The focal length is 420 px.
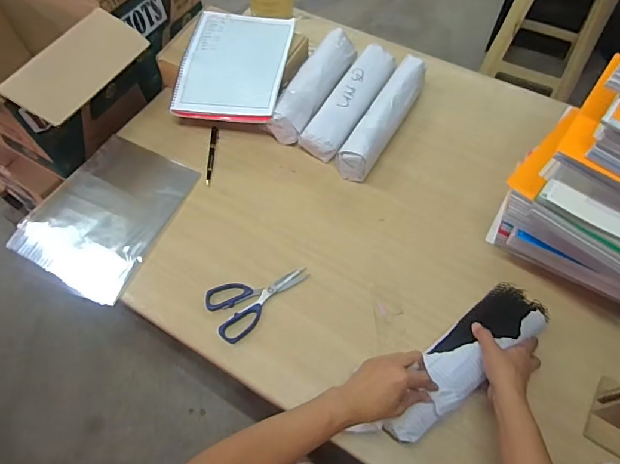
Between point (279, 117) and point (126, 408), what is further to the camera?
point (126, 408)

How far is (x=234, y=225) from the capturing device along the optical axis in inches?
33.48

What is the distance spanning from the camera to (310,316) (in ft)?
2.46

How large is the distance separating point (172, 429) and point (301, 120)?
1.31 metres

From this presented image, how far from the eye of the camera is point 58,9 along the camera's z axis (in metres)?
1.04

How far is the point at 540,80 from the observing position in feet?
7.77

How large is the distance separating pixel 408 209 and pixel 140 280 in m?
0.54

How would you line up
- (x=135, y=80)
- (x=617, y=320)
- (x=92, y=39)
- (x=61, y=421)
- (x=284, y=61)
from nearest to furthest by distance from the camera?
(x=617, y=320) → (x=92, y=39) → (x=284, y=61) → (x=135, y=80) → (x=61, y=421)

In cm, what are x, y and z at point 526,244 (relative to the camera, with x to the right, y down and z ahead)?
(36.4, 2.1, 71.4)

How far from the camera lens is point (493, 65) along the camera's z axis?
2.52 meters

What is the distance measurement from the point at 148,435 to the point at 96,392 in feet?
0.92

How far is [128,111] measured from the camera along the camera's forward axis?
1107mm

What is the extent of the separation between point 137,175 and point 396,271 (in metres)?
0.60

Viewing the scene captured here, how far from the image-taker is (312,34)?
113.4 cm

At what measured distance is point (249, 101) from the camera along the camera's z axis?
3.180 feet

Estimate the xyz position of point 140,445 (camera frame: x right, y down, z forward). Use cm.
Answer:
(-64.2, 80.6, 160.2)

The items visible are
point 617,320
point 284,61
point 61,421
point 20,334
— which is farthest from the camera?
point 20,334

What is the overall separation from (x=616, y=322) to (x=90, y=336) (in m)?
1.78

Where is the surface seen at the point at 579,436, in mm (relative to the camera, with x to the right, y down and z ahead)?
(415, 316, 653)

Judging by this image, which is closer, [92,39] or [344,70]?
[92,39]

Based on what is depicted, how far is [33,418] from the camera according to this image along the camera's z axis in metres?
1.65

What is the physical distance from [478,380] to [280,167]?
557 millimetres

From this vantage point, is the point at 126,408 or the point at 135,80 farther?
the point at 126,408
